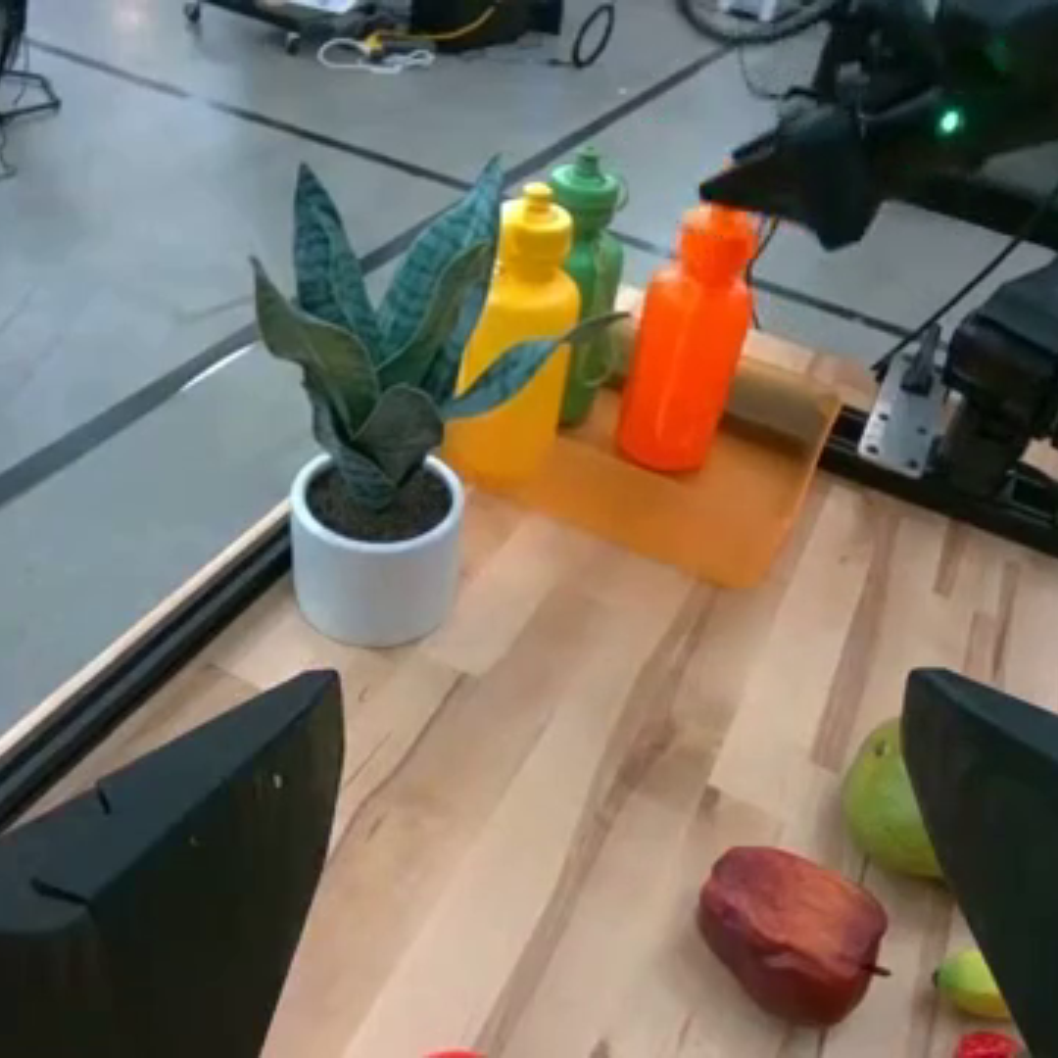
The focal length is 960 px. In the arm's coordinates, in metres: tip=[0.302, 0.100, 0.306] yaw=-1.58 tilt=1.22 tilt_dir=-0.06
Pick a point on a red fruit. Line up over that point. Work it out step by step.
Red fruit: at (792, 918)
Where the gripper would land: below the image
Offset right in the image ≈ 0.126 m
Offset up in the image ≈ 0.125 m
Image right, in the arm's axes = (cos(yaw), sin(yaw)) = (cos(-1.58), sin(-1.58)) = (-0.009, -1.000)
Image up, in the arm's axes = (-sin(yaw), cos(yaw)) = (1.000, -0.009)
Move = offset right * image right + offset up * image up = 0.126 * (-0.009, -1.000) + 0.125 * (1.000, -0.009) = (0.124, -0.127) m
Target = tip + move = (0.302, 0.100) + (0.124, -0.127) = (0.426, -0.027) m
Length of the move = sqrt(0.124^2 + (-0.127)^2) = 0.177 m
Lined up before moving (within 0.02 m)? 0.177 >= 0.02, so no
